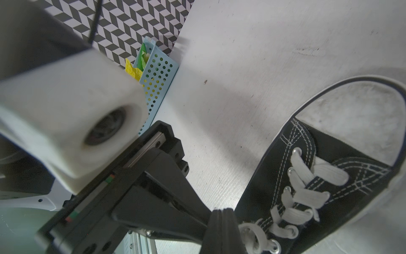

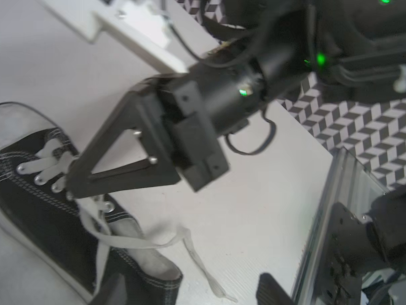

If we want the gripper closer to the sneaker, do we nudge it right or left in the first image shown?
right

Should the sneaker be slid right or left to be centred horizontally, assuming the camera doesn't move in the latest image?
right

